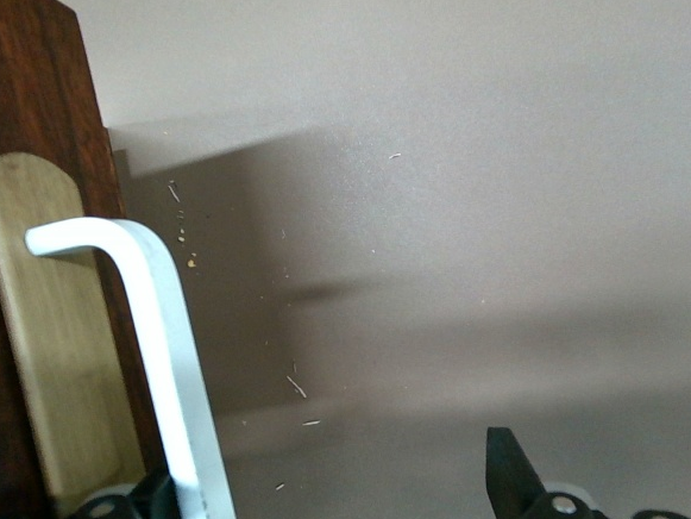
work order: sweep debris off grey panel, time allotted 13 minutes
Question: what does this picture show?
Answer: it's a close view of a grey surface dotted with little bits of debris, with a dark brown wood-look piece and a curved white bar at the left.

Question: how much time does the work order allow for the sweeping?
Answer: it allows 13 minutes.

Question: How big is the gap between the gripper tips and the point at <163, 367>?
Answer: ~2.9 in

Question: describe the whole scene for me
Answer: a plain grey surface fills most of the view, with soft shadows and small pale flecks and shavings scattered on it. on the left there's a dark reddish-brown wood-look piece with a lighter, rounded panel on it, and a bent white bar passes in front. black parts with round fasteners poke in along the bottom edge.

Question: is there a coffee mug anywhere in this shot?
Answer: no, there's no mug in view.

